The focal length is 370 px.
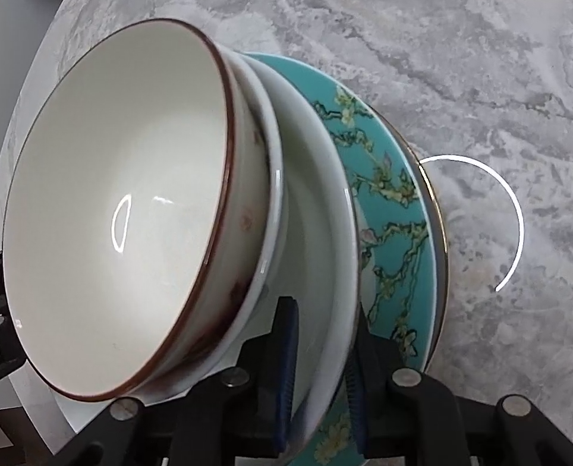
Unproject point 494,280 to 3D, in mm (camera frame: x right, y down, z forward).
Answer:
(86, 21, 134)

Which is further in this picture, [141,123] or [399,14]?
[399,14]

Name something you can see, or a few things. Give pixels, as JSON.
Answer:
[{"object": "white plate", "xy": [320, 219]}]

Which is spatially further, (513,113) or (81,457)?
(513,113)

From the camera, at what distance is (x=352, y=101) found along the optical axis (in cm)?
12.3

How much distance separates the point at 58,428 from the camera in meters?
0.249

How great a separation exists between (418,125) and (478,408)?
4.99 inches

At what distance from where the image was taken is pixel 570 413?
0.109 m

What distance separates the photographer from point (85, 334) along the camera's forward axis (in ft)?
0.386

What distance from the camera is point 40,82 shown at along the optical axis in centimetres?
33.9

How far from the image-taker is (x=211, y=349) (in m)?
0.086

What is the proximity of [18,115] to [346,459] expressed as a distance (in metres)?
0.496

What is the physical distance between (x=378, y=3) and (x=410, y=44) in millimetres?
36

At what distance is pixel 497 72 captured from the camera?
14.1cm

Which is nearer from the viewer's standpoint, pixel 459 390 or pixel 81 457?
pixel 81 457

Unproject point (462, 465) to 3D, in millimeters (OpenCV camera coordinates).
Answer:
(31, 43, 51)

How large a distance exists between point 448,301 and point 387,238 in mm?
53

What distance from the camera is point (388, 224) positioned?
11.4cm
